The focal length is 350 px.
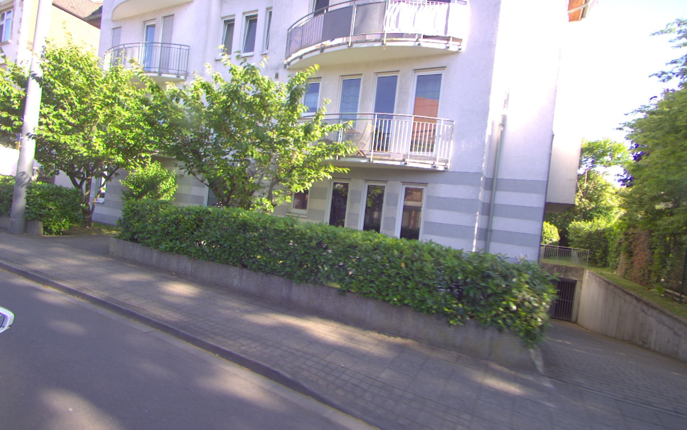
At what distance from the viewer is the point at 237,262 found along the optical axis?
5.79m

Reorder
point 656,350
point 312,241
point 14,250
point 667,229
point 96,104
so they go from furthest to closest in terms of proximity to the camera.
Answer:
point 667,229 > point 96,104 > point 656,350 > point 14,250 > point 312,241

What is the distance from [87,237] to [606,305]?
17.7 meters

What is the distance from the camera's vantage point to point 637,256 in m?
14.8

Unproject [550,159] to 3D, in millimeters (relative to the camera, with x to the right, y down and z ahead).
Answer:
(4731, -1443, 8135)

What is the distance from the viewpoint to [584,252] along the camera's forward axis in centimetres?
1956

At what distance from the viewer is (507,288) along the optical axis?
4153 mm

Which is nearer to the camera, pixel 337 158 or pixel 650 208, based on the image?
pixel 337 158

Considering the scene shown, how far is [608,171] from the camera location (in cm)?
2790

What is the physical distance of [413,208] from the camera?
8942 millimetres

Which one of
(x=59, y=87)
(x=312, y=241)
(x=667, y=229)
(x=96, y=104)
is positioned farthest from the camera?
(x=667, y=229)

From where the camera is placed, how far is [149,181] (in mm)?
11155

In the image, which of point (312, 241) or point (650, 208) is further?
point (650, 208)

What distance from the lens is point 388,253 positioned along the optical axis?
15.3ft

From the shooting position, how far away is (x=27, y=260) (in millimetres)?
6406

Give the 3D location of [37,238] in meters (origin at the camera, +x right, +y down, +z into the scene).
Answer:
(-7.50, 0.32, 8.60)

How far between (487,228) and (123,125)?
34.0 feet

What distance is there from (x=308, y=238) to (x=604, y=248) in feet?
73.4

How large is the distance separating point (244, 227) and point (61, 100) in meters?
7.47

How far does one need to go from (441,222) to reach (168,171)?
10.0 meters

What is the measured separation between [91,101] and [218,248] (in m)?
7.66

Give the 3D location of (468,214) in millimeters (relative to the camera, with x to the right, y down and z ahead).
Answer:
(2876, -238, 8206)

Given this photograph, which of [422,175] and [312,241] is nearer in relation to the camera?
[312,241]
